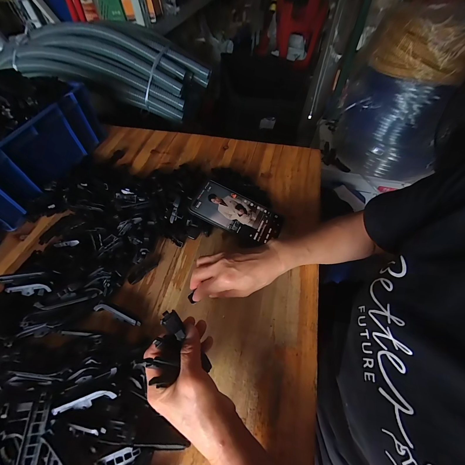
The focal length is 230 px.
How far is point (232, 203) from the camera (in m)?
0.403
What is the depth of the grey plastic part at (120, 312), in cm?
33.0
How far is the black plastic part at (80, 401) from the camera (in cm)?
25.2
